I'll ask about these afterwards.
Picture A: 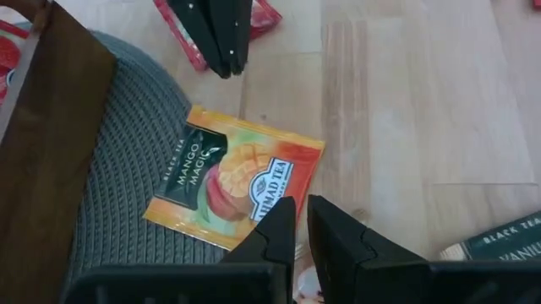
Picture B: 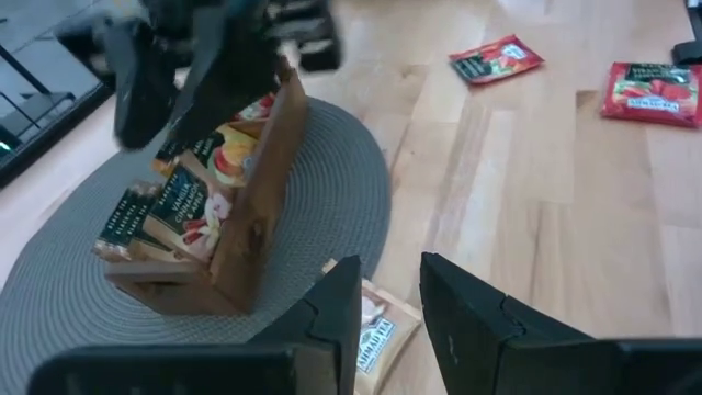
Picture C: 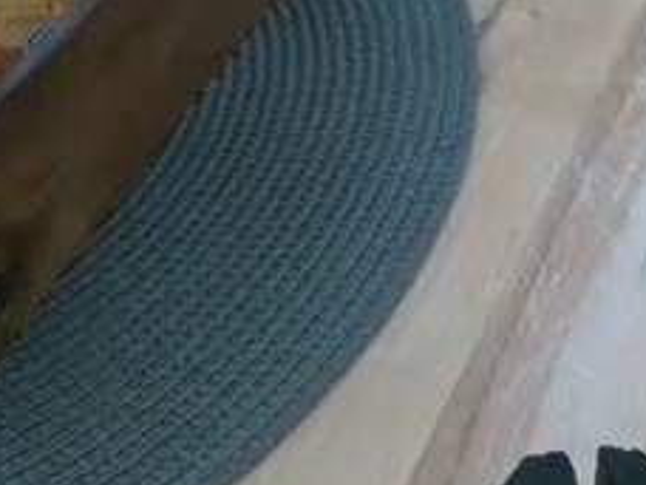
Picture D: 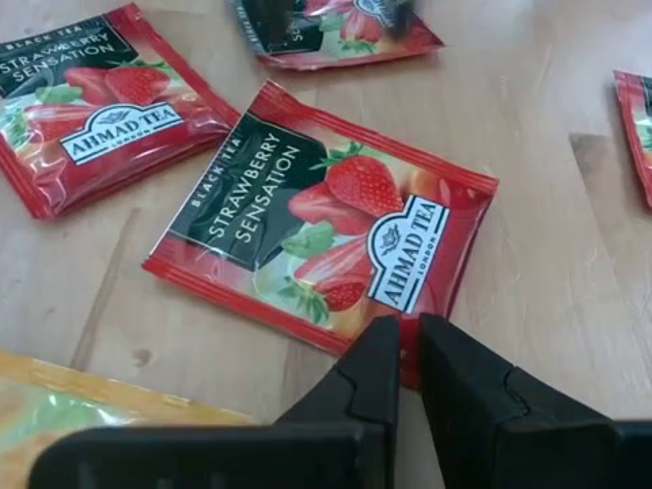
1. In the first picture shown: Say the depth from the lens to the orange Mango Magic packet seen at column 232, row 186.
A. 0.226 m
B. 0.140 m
B
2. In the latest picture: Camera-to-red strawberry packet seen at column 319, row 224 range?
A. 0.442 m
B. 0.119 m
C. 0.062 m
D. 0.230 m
B
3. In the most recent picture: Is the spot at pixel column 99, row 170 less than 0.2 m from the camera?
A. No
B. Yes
B
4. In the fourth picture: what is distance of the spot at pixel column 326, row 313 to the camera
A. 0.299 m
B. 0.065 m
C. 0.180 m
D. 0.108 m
D
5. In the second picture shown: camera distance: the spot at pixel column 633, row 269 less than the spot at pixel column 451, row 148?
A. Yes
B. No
A
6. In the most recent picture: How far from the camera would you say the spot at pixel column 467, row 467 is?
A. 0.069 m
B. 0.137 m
A
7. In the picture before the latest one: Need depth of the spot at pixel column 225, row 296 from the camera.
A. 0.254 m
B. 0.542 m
A
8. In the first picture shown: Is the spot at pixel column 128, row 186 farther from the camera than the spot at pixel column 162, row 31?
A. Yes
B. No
B
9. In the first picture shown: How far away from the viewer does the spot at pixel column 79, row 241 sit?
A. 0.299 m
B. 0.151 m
B
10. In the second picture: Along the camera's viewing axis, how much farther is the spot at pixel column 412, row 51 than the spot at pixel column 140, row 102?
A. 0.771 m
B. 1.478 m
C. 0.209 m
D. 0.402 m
C
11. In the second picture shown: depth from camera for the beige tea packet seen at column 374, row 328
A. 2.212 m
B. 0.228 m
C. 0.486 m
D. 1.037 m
B
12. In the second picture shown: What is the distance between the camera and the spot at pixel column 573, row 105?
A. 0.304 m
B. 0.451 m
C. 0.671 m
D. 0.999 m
A
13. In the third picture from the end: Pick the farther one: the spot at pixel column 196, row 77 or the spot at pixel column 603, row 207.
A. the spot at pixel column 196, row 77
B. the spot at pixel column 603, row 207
B
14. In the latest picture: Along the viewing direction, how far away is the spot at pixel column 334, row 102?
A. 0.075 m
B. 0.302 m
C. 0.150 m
C
